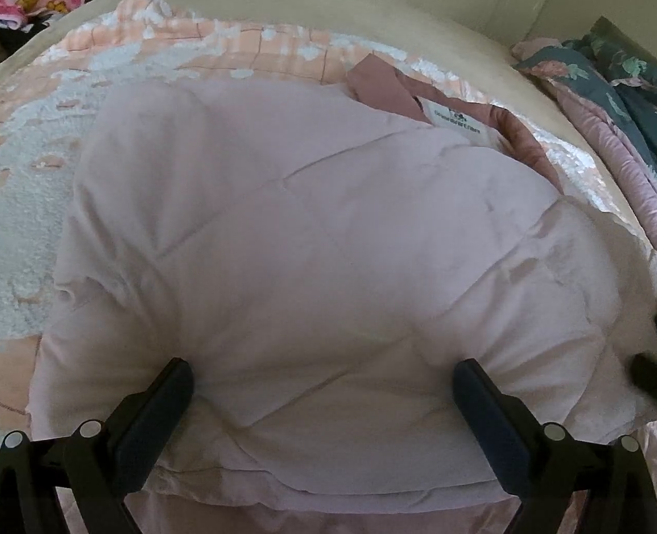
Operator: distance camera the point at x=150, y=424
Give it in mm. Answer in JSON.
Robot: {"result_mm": 70}
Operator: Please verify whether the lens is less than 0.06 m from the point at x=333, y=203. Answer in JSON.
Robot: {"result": false}
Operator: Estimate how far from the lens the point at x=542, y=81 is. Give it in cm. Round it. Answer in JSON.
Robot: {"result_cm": 76}
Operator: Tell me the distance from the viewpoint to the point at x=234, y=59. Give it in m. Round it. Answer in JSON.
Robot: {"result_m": 0.28}
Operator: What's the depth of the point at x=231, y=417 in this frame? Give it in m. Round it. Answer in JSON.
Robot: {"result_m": 0.09}
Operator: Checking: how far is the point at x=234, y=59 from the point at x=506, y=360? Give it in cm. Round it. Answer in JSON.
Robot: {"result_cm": 35}
